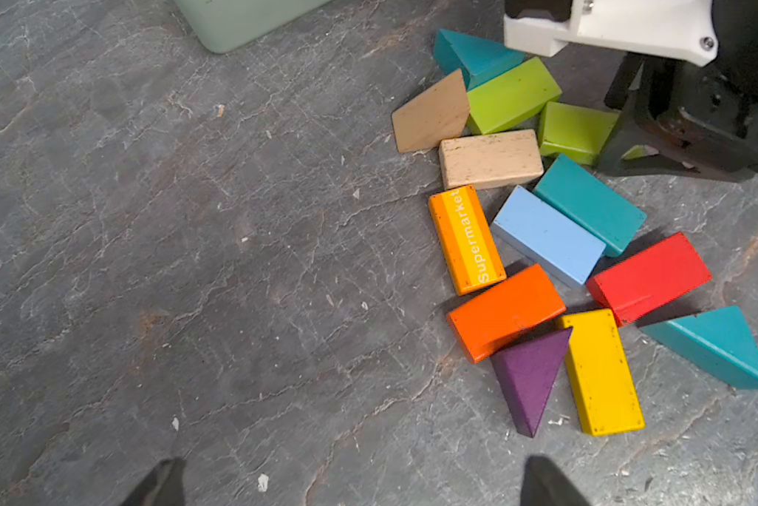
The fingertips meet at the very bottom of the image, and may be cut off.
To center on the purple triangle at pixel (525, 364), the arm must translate right.
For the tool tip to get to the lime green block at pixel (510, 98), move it 10.6 centimeters right, 0.7 centimeters up and 25.6 centimeters forward.
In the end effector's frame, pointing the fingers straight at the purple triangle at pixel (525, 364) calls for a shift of 9.3 centimeters right and 9.2 centimeters down.
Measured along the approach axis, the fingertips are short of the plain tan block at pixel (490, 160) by 22.8 centimeters.
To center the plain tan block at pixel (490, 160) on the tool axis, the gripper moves 9.0 centimeters right and 2.2 centimeters down.
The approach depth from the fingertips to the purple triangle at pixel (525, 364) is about 13.5 centimeters.
